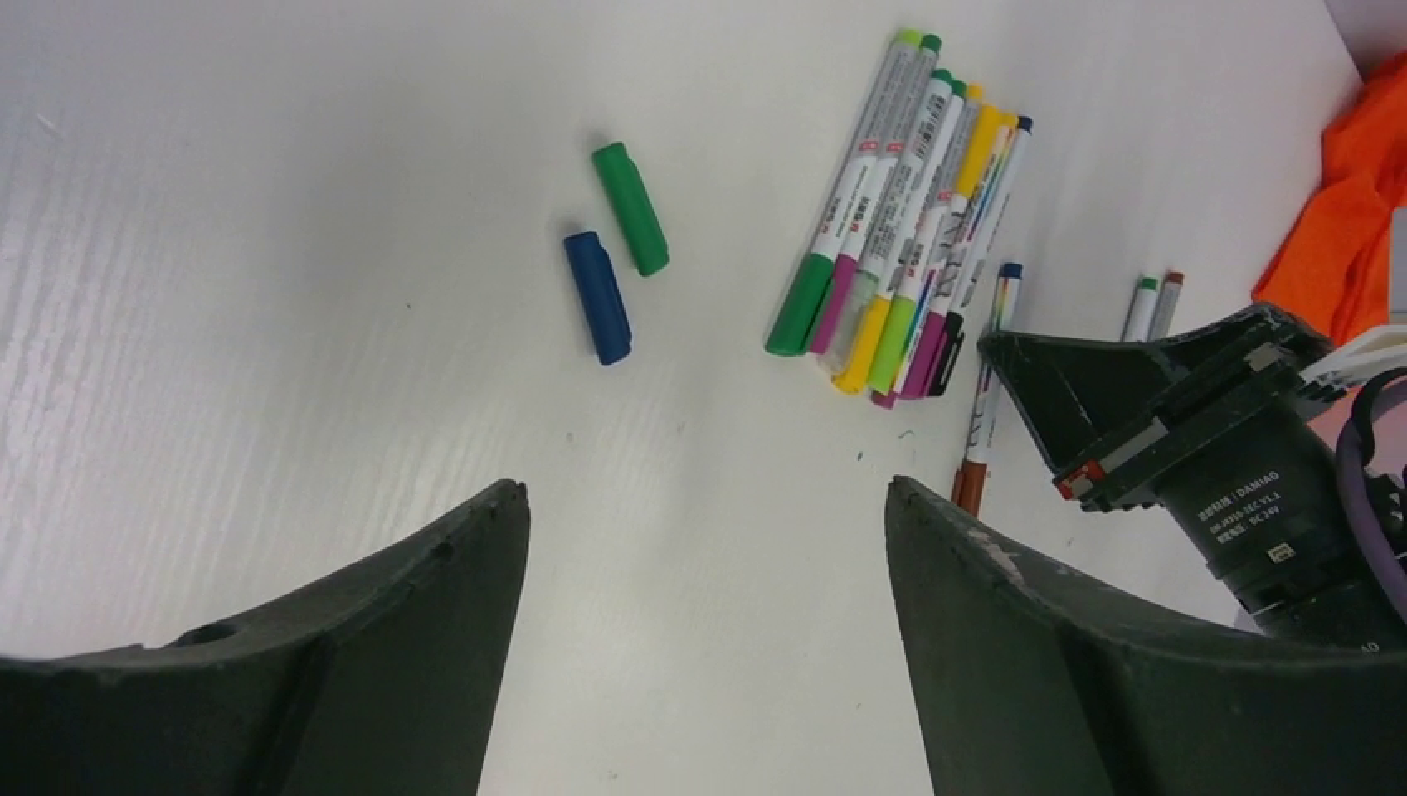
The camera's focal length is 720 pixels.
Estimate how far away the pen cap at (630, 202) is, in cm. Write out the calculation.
Actual size ≈ 4.2 cm
Edges: (608, 147), (658, 271)
Apparent size = √((658 - 608)² + (271 - 147)²) = 134 px
Distance = focal length × actual size / apparent size = 720 × 4.2 / 134 = 22.6 cm
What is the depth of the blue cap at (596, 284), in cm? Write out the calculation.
Actual size ≈ 4.1 cm
Edges: (581, 233), (619, 358)
Apparent size = √((619 - 581)² + (358 - 233)²) = 131 px
Distance = focal length × actual size / apparent size = 720 × 4.1 / 131 = 22.5 cm
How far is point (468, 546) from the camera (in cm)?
11.0
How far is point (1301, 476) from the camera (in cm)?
24.2
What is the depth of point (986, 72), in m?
0.323
